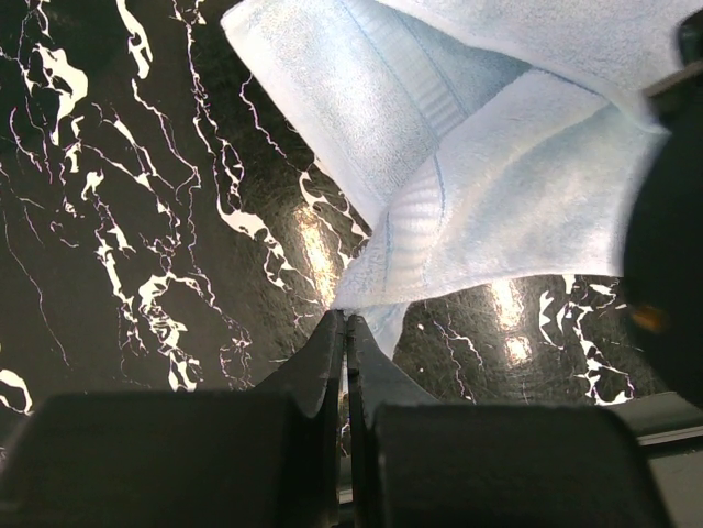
Along the camera's viewing axis, the table at pixel (x=132, y=220) is 276 millimeters out.
Between pixel (x=394, y=248) and the table at pixel (x=132, y=220), the distance is 199 millimeters.
A straight line from pixel (x=280, y=238) to pixel (x=364, y=37) would be 124 millimeters long.
